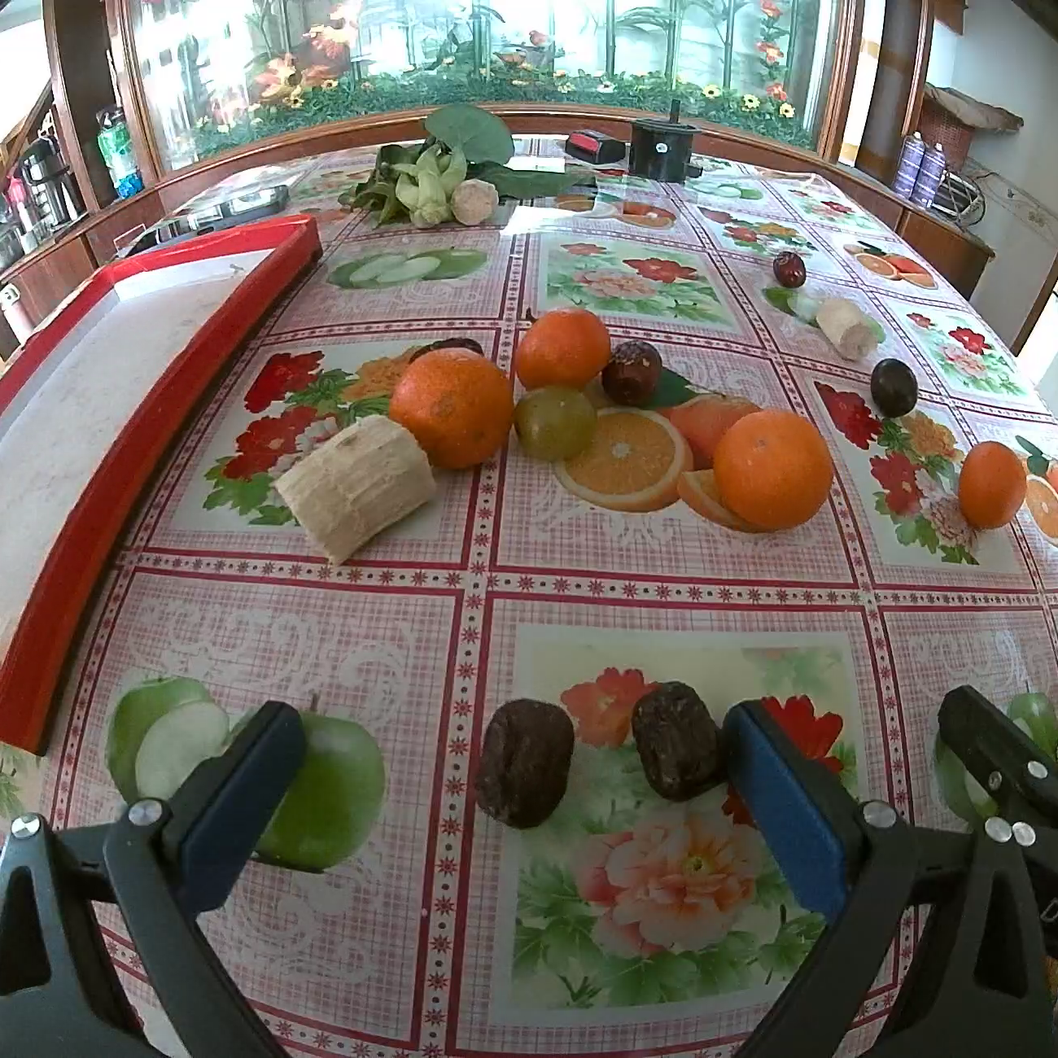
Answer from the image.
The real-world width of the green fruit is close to 2.5 cm.
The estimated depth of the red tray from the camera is 13.8 cm.
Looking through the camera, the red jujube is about 15.8 cm away.
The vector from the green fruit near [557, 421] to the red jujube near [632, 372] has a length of 3.9 cm.
